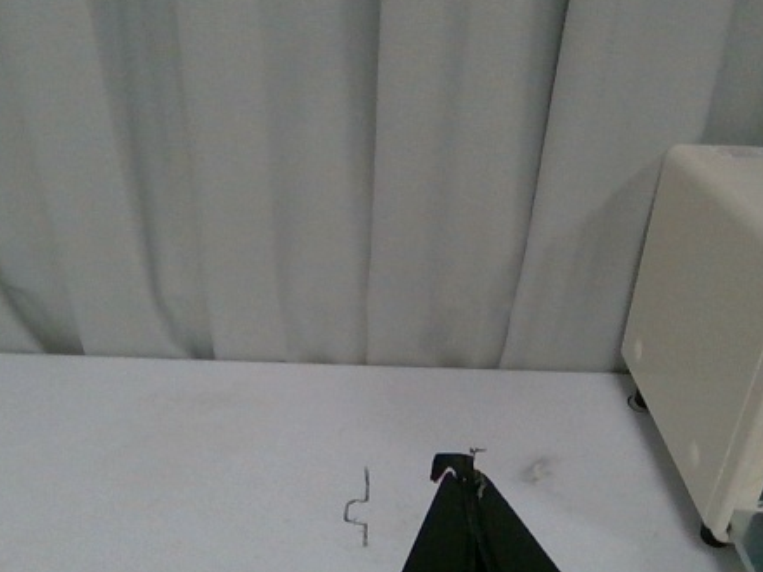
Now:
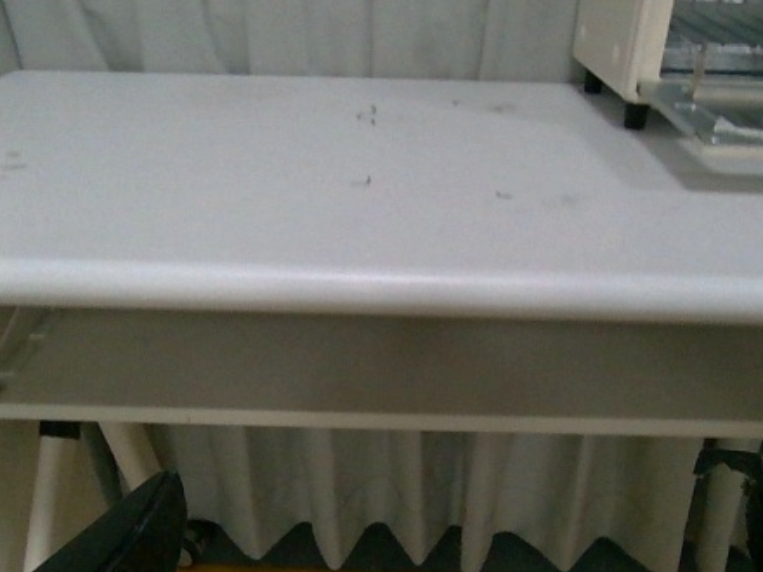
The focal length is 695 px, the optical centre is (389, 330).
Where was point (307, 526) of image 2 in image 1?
hidden
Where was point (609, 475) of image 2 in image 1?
hidden
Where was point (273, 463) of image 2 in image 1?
hidden
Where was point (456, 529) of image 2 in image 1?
hidden
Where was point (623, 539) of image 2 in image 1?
hidden
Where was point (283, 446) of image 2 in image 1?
hidden
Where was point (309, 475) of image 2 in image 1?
hidden
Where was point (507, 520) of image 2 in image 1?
hidden
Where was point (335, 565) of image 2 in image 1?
out of view
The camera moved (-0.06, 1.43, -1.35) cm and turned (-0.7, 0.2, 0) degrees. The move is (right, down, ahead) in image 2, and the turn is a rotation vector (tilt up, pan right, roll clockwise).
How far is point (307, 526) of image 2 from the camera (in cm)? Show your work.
Same point in image 1: hidden, so can't triangulate
Depth ≈ 99.2 cm
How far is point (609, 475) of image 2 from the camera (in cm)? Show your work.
Same point in image 1: hidden, so can't triangulate
Depth ≈ 91.6 cm
